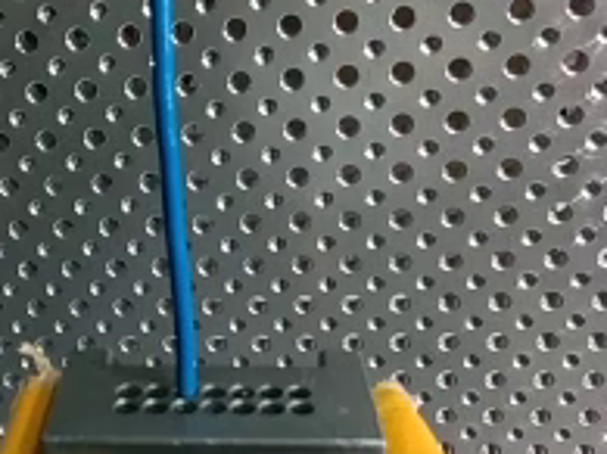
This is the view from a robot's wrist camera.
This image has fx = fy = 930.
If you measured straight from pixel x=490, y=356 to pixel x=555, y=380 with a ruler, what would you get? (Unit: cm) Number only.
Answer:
3.1
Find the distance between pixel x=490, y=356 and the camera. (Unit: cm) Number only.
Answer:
41.0
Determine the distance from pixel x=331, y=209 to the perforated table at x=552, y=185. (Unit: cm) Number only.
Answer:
8.4
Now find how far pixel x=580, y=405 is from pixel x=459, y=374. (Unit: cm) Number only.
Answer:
5.4
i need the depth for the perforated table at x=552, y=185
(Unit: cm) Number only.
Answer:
37.3
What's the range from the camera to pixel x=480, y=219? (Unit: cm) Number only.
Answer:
38.0
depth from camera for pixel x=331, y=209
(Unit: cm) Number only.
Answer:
38.0
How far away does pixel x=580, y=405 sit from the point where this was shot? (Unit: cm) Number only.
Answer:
42.0
